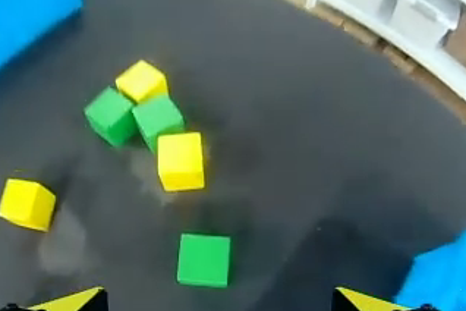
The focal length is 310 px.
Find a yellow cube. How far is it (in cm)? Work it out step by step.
Location: (180, 162)
Opposite edges: (178, 133), (183, 190)
Span in pixels = √((183 − 178)² + (190 − 133)²) = 57 px
Actual span ≈ 4.1 cm
Distance = focal length × actual span / span in pixels = 310 × 4.1 / 57 = 22.3 cm
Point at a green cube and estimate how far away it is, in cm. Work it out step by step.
Location: (202, 254)
Opposite edges: (202, 285), (206, 235)
Span in pixels = √((206 − 202)² + (285 − 235)²) = 50 px
Actual span ≈ 3.0 cm
Distance = focal length × actual span / span in pixels = 310 × 3.0 / 50 = 18.6 cm
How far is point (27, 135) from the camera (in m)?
0.24
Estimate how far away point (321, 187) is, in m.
0.23
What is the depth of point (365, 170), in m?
0.24
